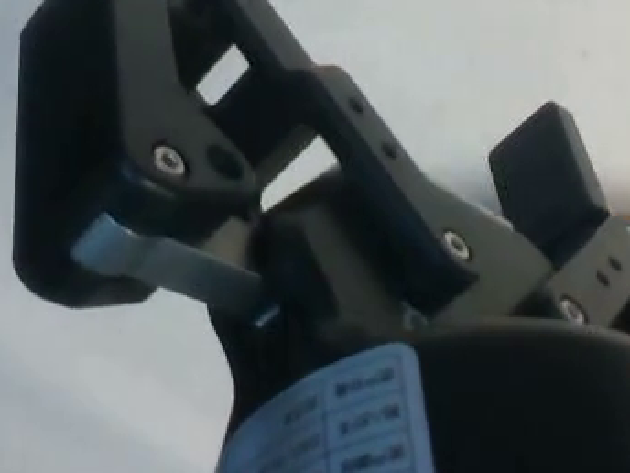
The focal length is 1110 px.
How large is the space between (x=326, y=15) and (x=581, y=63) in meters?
0.104

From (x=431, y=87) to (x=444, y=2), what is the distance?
4.1cm

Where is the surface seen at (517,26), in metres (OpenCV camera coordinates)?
(0.078, -0.081, 0.431)

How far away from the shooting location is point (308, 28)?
42.6cm

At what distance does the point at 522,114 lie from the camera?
0.463 meters

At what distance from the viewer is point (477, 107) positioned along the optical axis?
45.9cm

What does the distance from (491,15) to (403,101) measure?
0.051 metres

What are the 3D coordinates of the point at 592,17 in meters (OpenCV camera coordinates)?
(0.106, -0.084, 0.430)

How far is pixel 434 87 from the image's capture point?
0.451 metres

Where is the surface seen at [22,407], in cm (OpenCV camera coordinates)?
(-15.5, 9.1, 59.0)

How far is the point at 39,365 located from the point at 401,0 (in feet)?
0.902

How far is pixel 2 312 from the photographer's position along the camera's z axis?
53.7 cm

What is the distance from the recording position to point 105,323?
0.545 m

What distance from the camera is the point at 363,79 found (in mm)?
446

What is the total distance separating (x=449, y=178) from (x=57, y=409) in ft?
0.825

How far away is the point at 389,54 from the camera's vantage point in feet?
1.436

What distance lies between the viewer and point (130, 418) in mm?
603
